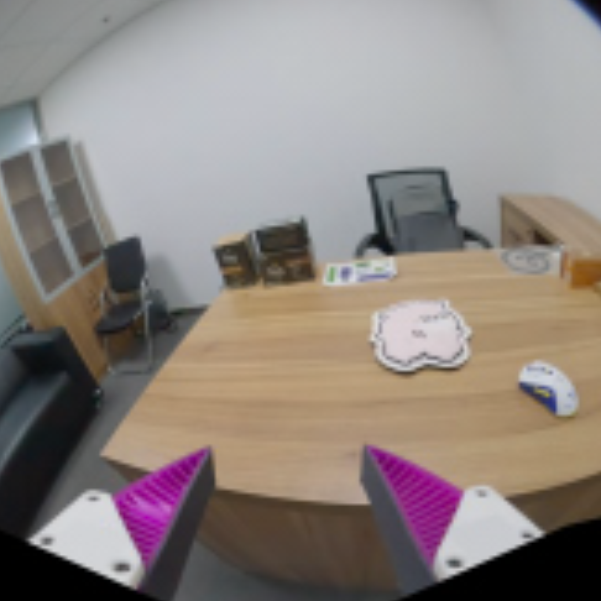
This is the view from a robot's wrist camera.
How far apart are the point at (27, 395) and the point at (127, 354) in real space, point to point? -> 96.6 centimetres
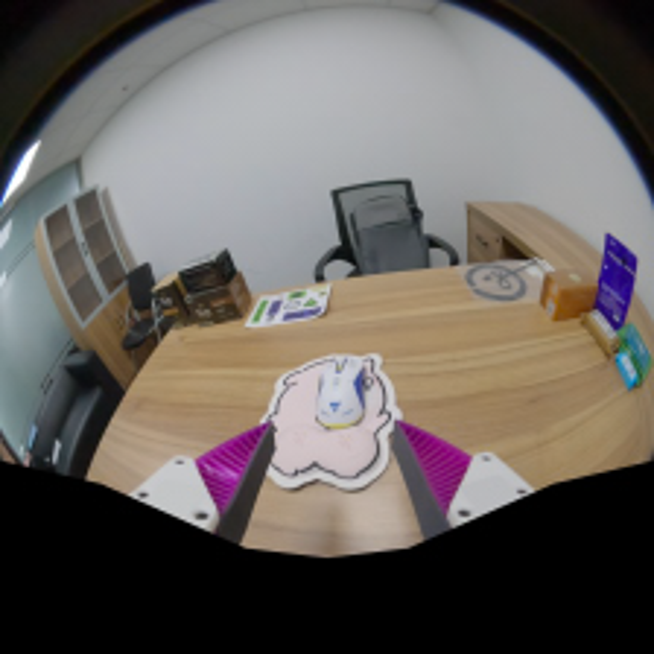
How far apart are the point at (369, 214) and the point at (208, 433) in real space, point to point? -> 108.1 centimetres
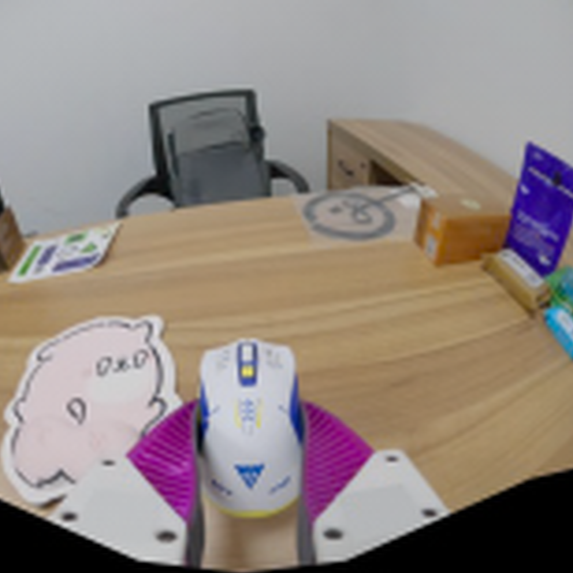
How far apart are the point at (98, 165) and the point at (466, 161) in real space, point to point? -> 163.9 centimetres
